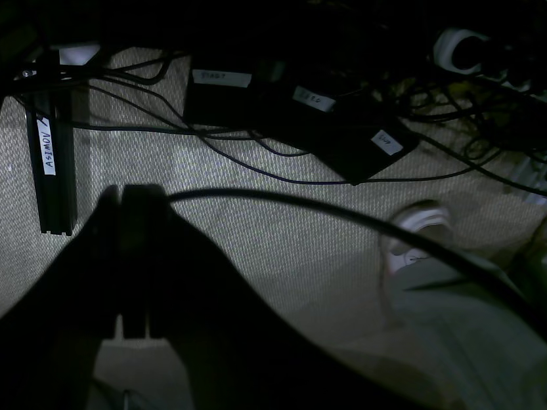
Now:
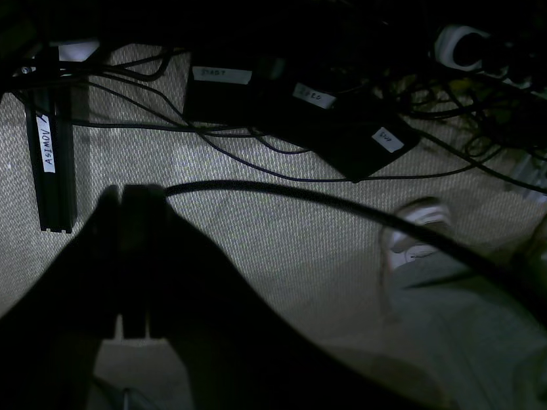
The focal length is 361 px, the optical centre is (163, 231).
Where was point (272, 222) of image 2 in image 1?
[271, 224]
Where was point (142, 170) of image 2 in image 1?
[142, 173]
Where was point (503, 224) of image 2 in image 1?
[503, 227]
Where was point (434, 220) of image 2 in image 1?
[433, 223]
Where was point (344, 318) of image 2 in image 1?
[344, 320]
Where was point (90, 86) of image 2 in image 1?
[91, 89]
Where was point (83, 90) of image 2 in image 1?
[83, 93]
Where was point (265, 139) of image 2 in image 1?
[265, 142]
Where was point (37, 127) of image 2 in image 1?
[38, 130]
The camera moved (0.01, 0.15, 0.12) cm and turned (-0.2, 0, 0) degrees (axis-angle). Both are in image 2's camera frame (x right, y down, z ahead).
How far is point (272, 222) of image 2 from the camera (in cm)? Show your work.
Same point in image 1: (271, 224)
Lens distortion: small
With the camera's turn undone = (271, 224) rotated by (0.2, 0, 0) degrees = (271, 223)
Shift in x = 271 - 272 = -1 px, too small to triangulate
Depth by eye ≈ 72.6 cm
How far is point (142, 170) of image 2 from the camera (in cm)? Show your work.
Same point in image 1: (142, 173)
Lens distortion: small
With the camera's turn undone = (142, 173) rotated by (0.2, 0, 0) degrees = (142, 172)
Shift in y = 172 - 170 = 2 px, too small to triangulate
Depth by eye ≈ 68.2 cm
